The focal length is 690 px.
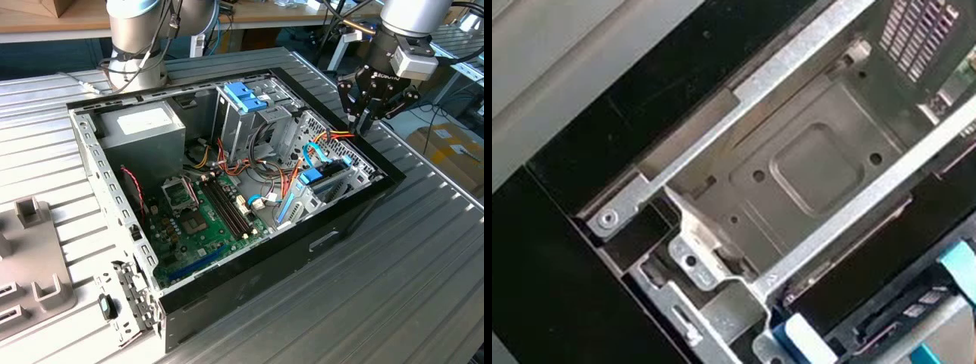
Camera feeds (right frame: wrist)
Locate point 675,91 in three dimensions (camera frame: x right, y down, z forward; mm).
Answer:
(-15, -22, 176)

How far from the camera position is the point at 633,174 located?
0.18 m

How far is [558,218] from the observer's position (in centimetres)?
17.4

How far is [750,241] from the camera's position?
1.106ft

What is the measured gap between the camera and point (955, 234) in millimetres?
185

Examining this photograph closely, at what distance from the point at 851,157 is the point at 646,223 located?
18.2 centimetres

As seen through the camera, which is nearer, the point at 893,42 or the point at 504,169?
the point at 893,42

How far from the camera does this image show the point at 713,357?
6.77 inches

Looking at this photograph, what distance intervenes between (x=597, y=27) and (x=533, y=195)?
21.0 cm

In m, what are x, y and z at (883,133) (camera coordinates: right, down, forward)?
(0.072, -0.023, 0.341)

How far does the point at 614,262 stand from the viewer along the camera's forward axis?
176mm

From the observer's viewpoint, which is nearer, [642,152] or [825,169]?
[642,152]

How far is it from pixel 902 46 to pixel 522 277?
0.20 metres

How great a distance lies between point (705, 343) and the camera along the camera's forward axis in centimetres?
17.3

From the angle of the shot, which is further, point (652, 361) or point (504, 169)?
point (504, 169)

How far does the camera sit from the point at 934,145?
188 millimetres

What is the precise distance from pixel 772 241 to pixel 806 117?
0.205 feet

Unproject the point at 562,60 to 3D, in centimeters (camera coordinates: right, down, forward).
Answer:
(-8.9, -6.2, 36.7)

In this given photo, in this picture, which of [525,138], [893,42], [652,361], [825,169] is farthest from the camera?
[525,138]

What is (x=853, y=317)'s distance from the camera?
18.5 centimetres

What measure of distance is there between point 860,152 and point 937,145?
0.15 meters

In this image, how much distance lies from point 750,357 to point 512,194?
3.06 inches

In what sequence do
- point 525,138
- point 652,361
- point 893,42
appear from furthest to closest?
point 525,138, point 893,42, point 652,361
